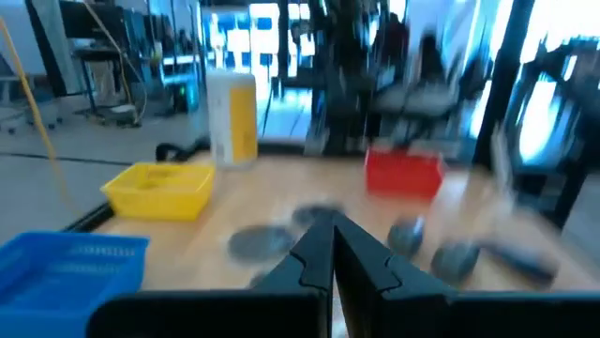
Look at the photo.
Picture this frame reflected across its vertical center line. On which side of the dark disc at pixel (305, 215), left or right, does the grey disc at pixel (457, 254) land? -> left
After swapping the positions of the grey disc at pixel (457, 254) and the dark disc at pixel (305, 215) in an editor, which side of the grey disc at pixel (457, 254) is the dark disc at pixel (305, 215) on, right or left? -> right
